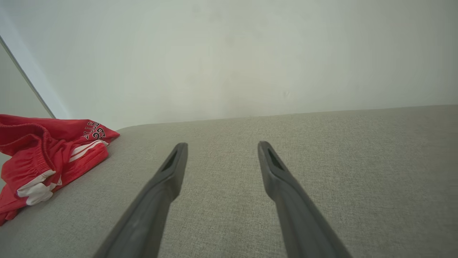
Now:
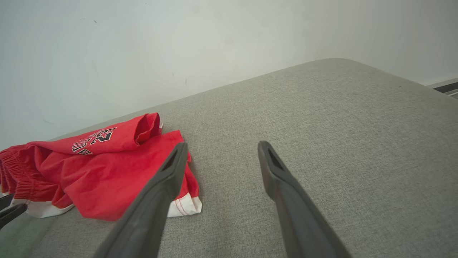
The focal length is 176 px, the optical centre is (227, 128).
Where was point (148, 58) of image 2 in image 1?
[252, 65]
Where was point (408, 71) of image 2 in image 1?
out of view
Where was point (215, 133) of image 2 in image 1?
[365, 196]
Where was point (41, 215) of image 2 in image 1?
hidden
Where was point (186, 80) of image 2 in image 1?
[287, 93]
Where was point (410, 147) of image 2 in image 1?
out of view
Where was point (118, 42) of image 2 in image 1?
[227, 45]
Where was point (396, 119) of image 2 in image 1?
out of view
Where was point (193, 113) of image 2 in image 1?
[315, 147]
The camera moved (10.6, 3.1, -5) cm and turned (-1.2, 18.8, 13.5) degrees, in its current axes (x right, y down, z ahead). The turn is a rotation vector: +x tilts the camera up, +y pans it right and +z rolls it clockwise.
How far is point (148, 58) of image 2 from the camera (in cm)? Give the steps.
Same point in image 1: (252, 65)
Lens distortion: small
With the camera's turn undone = (252, 65) rotated by (1.2, -18.8, -13.5) degrees = (178, 62)
Shift in x = 178 - 148 = 30 px
Pixels from centre = 178 - 227 = -49 px
Depth = (focal length * move right - pixels from centre * move ahead) / shift = (176 * 10.6 - (-49) * (-5)) / 30 = (1865.6 - 245) / 30 = 1620.6 / 30 = 54.0 cm
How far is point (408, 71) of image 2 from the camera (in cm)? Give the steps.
Same point in image 1: out of view, so can't triangulate
Depth ≈ 60.3 cm
